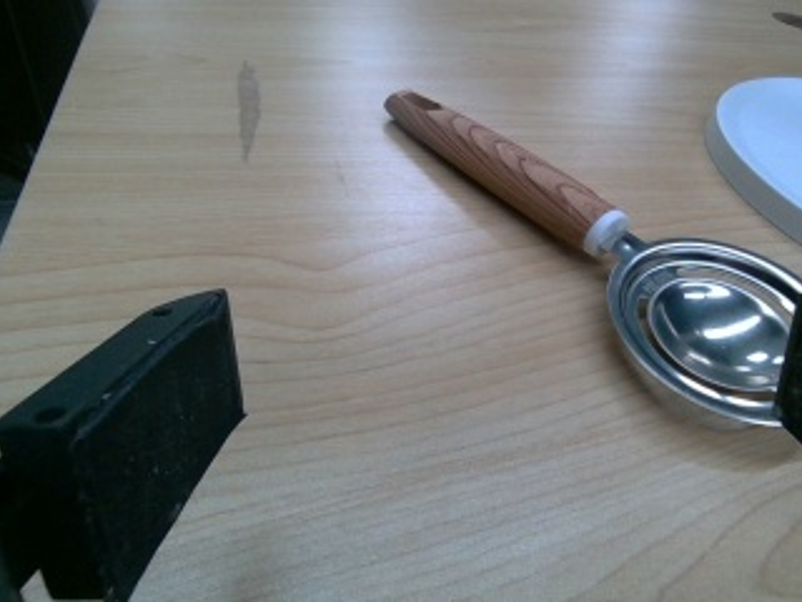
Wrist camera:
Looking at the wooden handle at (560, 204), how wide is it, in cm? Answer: 1.8 cm
